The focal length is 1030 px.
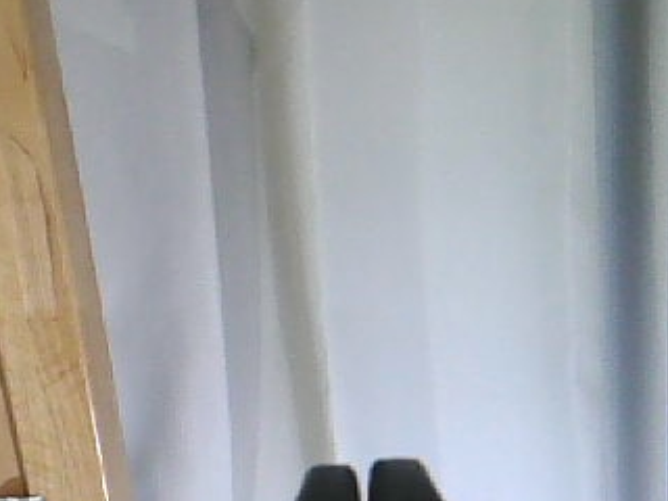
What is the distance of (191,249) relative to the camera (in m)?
0.842

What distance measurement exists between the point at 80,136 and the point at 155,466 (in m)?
0.278

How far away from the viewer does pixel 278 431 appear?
847 millimetres

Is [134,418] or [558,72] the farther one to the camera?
[134,418]

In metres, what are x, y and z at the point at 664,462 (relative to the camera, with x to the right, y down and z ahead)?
(0.308, 0.197, 0.957)

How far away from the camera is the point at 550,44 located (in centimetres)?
77.1

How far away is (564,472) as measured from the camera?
84.8 centimetres

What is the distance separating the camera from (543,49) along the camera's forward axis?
77.3 cm

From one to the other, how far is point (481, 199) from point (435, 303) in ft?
0.304

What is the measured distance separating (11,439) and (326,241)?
26.9 cm

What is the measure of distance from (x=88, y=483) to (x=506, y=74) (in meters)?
0.433

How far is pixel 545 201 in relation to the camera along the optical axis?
0.800 meters

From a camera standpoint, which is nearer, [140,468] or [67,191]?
[67,191]

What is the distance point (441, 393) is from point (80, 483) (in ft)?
0.957

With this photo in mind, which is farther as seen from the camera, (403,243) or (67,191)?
(403,243)

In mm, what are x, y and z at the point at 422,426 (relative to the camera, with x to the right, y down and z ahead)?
(73, 145, 847)

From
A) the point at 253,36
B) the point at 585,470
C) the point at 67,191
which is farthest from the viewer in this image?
the point at 585,470

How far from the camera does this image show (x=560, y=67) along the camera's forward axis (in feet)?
2.539

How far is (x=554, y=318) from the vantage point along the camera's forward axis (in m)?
0.821

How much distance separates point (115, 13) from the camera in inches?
30.94

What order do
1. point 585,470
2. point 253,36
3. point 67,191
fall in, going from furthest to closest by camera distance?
point 585,470
point 253,36
point 67,191

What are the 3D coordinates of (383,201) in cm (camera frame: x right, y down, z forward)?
(3.8, -3.8, 79.4)

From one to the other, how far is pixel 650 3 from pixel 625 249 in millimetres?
210
